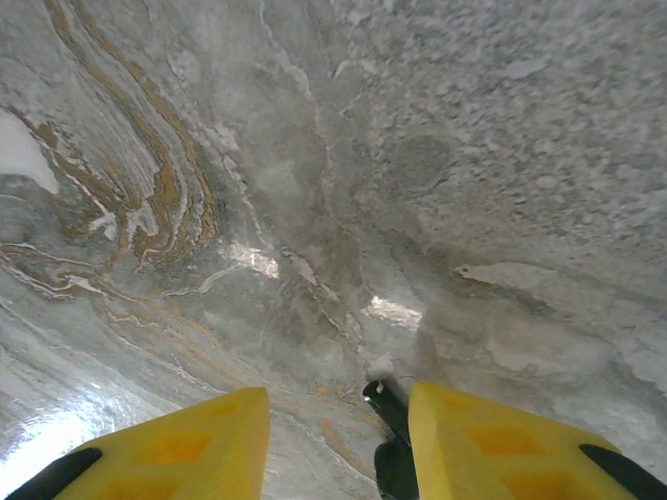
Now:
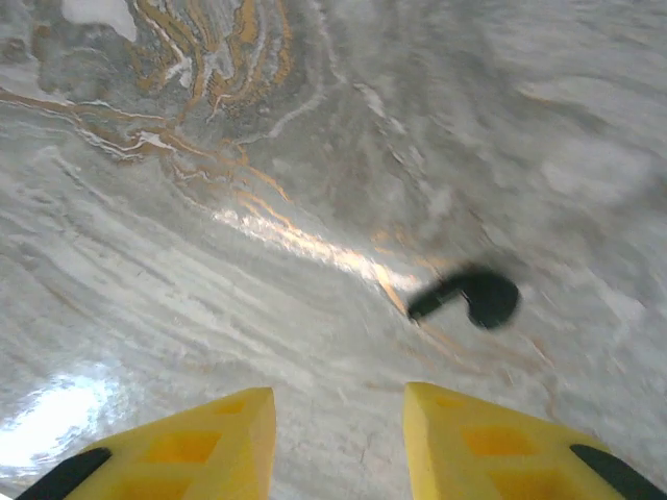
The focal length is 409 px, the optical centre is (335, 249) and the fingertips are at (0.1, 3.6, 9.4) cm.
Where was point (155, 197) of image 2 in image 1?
[89, 334]
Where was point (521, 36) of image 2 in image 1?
[454, 221]
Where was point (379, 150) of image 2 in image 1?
[313, 314]
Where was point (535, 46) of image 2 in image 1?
[469, 231]
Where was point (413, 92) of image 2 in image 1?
[344, 263]
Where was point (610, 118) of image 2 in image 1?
[555, 304]
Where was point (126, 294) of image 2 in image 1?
[66, 417]
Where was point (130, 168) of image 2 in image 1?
[62, 306]
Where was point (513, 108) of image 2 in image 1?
[451, 287]
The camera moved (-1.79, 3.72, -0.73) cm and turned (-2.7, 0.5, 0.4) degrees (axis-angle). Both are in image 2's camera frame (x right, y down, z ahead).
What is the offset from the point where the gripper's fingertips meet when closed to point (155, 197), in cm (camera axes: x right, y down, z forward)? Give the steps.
Match in image 1: (89, 334)
Lens distortion: small
Corrected for the turn = (89, 334) rotated by (2.7, -0.5, -0.4) degrees = (87, 316)
Parallax in y = 316 - 197 = 119 px
Pixels from centre = 316 - 249 = 67 px
Depth = (focal length × move down - pixels from centre × move ahead) / parallax = (409 × 3.72 - 67 × (-0.73)) / 119 = (1521.48 - (-48.91)) / 119 = 1570.39 / 119 = 13.2 cm
Right of the camera = (x - centre x) × depth / focal length = (155 - 335) × 13.2 / 409 = -5.8 cm
Down from the camera = (y - centre y) × depth / focal length = (197 - 249) × 13.2 / 409 = -1.7 cm
Offset = (right, down, depth) - fingertips = (-5.8, -1.7, 13.2) - (0.1, 3.6, 9.4) = (-5.9, -5.3, 3.8) cm
Between the fingers? no
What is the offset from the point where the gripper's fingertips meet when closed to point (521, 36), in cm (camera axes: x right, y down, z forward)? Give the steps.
Match in image 1: (454, 221)
Lens distortion: small
Corrected for the turn = (454, 221) rotated by (2.7, -0.5, -0.4) degrees = (450, 201)
Parallax in y = 201 - 36 = 165 px
Pixels from centre = 201 - 249 = -48 px
Depth = (focal length × move down - pixels from centre × move ahead) / parallax = (409 × 3.72 - (-48) × (-0.73)) / 165 = (1521.48 - 35.04) / 165 = 1486.44 / 165 = 9.0 cm
Right of the camera = (x - centre x) × depth / focal length = (521 - 335) × 9.0 / 409 = 4.1 cm
Down from the camera = (y - centre y) × depth / focal length = (36 - 249) × 9.0 / 409 = -4.7 cm
Offset = (right, down, depth) - fingertips = (4.1, -4.7, 9.0) - (0.1, 3.6, 9.4) = (4.0, -8.3, -0.4) cm
Between the fingers? no
